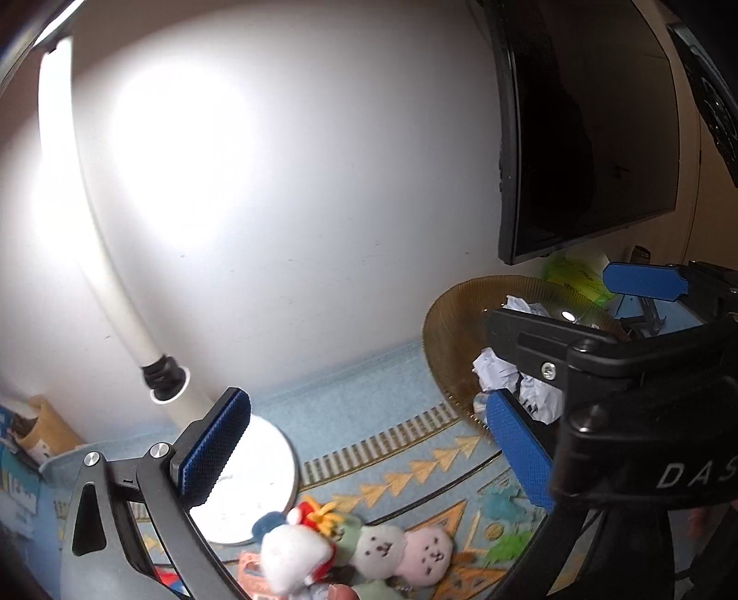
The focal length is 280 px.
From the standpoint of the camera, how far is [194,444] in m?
0.067

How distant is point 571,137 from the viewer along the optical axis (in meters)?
0.171

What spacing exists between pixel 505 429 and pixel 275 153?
0.242 m

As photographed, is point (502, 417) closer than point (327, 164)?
Yes

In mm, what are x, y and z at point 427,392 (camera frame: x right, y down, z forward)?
(69, 95, 308)

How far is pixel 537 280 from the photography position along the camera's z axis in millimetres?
345

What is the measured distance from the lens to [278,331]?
11.31 inches

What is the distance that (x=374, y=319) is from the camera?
1.080ft

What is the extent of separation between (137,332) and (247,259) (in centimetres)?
11.8

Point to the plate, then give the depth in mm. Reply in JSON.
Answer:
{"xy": [442, 333], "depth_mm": 303}

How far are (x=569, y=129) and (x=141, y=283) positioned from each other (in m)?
0.415

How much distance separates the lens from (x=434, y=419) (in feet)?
0.915

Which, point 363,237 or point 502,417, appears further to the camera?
point 363,237

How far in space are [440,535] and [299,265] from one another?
0.869 ft

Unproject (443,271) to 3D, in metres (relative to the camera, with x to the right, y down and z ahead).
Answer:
(0.094, -0.045, 0.336)

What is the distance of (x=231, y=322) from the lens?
261mm

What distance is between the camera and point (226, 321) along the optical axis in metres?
0.258

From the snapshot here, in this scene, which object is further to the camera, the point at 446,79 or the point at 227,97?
the point at 446,79
